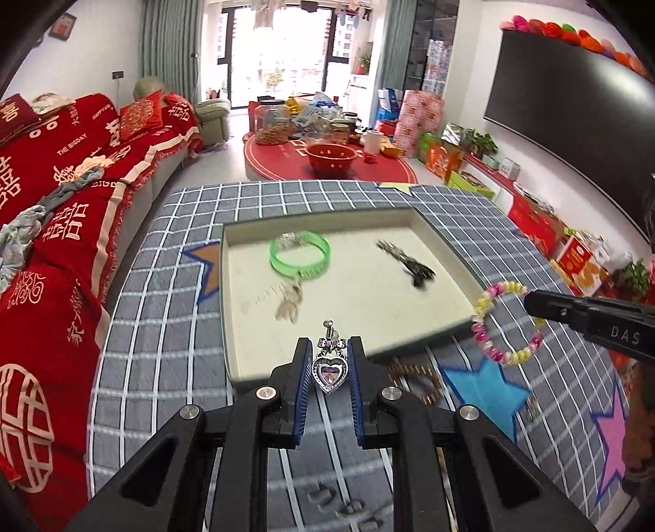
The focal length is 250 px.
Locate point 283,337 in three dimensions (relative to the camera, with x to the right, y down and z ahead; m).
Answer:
(-0.045, 0.055, 0.236)

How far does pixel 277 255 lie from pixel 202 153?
2.49 m

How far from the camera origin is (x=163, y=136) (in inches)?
46.91

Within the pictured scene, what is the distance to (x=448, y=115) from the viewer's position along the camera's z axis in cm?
208.5

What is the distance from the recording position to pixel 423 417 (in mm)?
62

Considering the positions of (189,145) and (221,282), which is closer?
(221,282)

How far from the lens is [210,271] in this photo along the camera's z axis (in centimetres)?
28.7

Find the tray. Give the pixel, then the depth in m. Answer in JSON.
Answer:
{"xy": [229, 360], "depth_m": 0.186}

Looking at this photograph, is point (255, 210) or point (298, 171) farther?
point (298, 171)

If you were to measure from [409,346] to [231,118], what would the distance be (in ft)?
14.87

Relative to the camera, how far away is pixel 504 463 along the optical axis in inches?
1.61

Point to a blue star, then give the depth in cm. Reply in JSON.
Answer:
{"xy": [487, 393], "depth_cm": 20.7}

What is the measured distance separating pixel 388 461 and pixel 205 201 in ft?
1.53

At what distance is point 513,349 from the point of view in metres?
0.25

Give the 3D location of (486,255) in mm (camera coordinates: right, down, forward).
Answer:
(266, -41, 373)

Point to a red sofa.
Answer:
(75, 255)

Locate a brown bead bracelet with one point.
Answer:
(416, 379)

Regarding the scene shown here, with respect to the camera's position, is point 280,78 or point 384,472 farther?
point 280,78

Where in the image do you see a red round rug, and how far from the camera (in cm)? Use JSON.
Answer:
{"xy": [280, 158], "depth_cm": 87.9}

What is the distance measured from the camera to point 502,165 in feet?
5.52

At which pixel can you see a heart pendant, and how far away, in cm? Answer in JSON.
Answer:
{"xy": [330, 373], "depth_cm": 11.9}

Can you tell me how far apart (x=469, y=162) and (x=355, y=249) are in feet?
7.31

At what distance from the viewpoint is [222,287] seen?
0.764 feet
